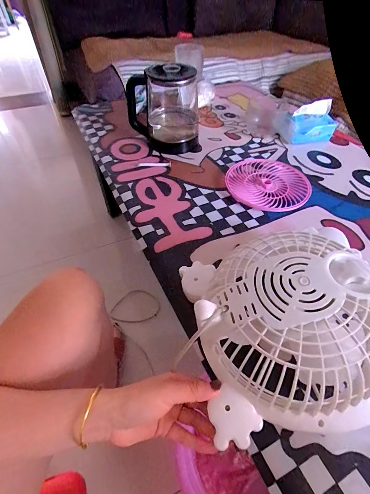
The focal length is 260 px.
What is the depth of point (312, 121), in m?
0.66
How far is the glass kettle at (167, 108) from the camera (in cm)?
64.6
